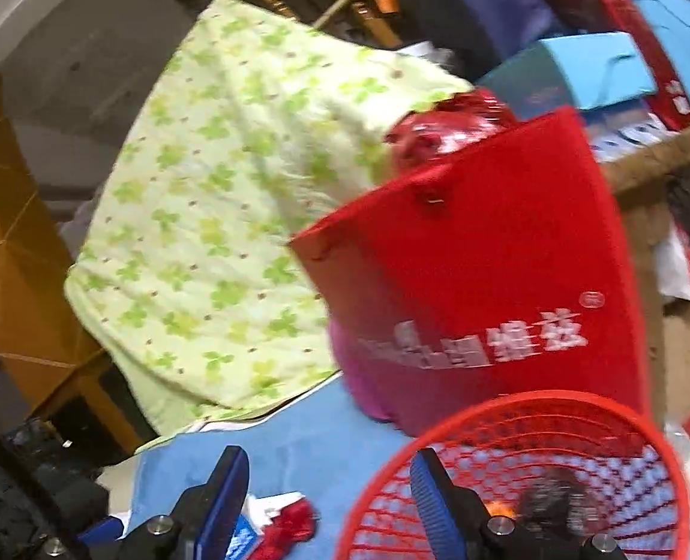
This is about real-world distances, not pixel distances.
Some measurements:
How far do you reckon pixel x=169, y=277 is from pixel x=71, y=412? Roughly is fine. About 25in
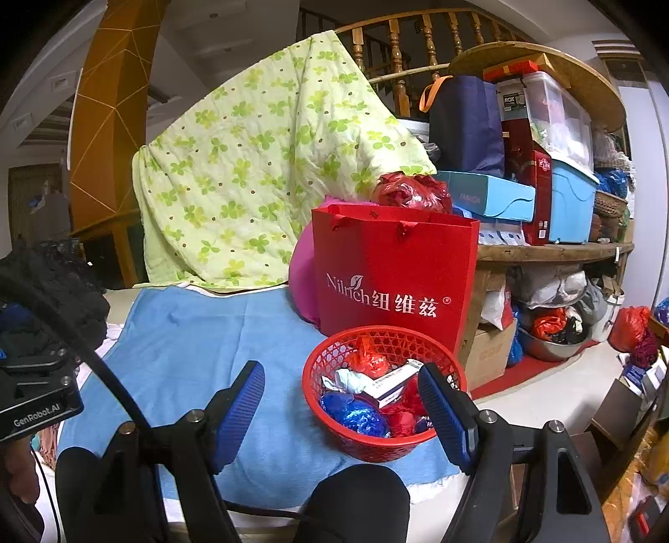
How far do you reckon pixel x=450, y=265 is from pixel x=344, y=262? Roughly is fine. About 8in
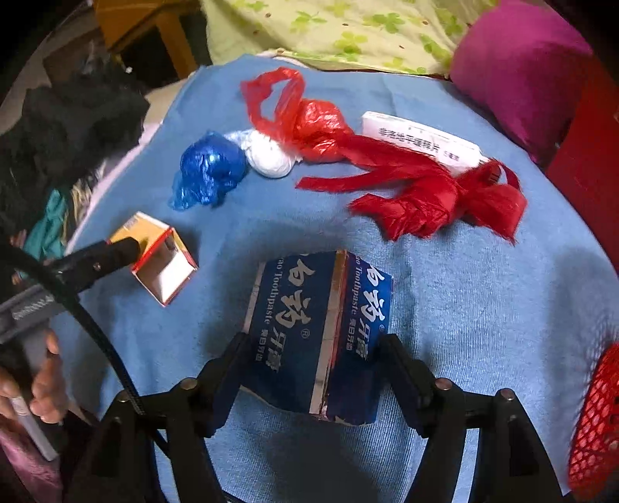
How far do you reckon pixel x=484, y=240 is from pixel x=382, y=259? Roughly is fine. About 3in
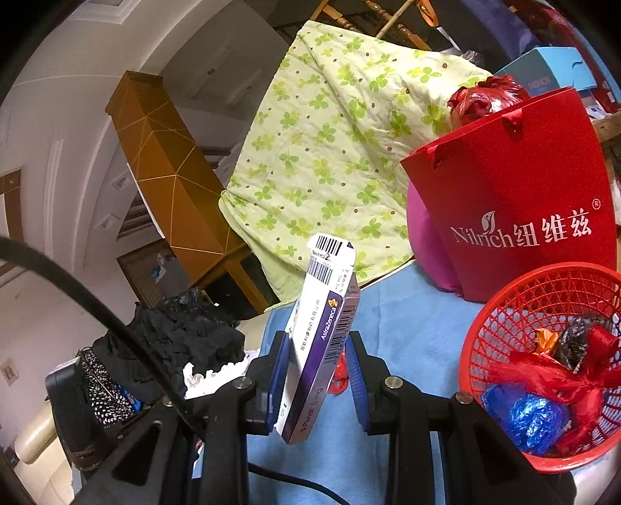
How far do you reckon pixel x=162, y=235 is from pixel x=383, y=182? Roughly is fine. About 54in
